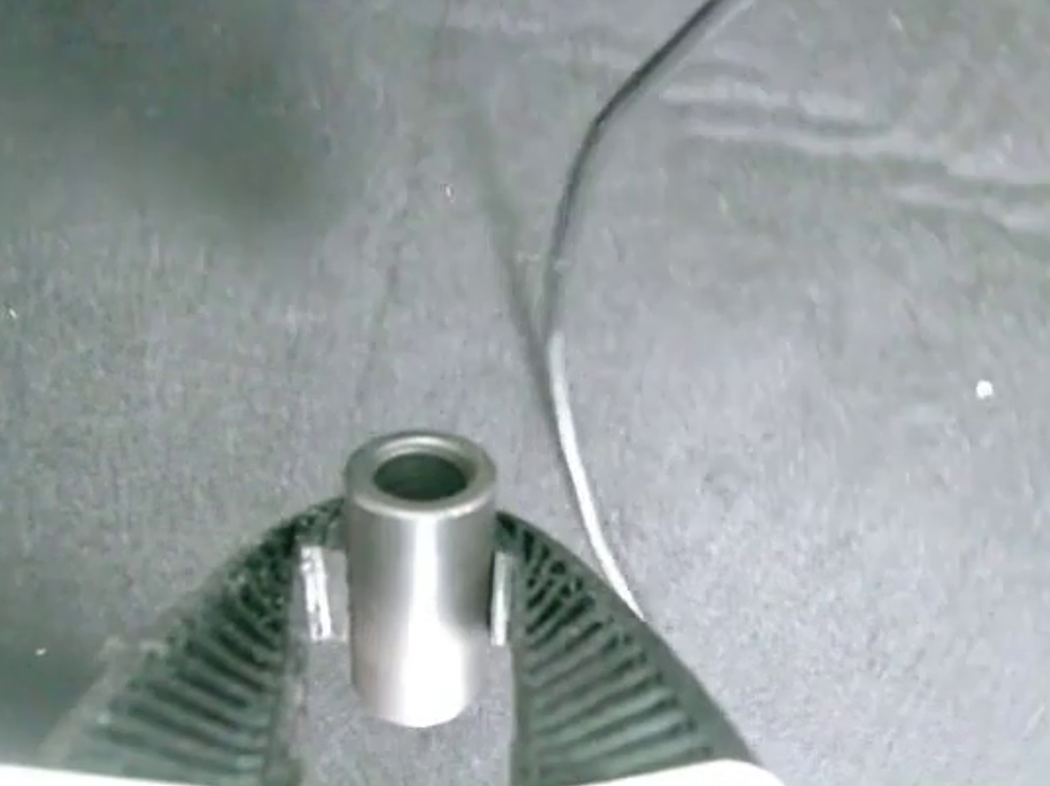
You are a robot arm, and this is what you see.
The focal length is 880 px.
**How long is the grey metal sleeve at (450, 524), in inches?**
1.6 in

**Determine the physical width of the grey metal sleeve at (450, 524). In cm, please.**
1.9 cm

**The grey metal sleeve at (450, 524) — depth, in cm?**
10.9 cm

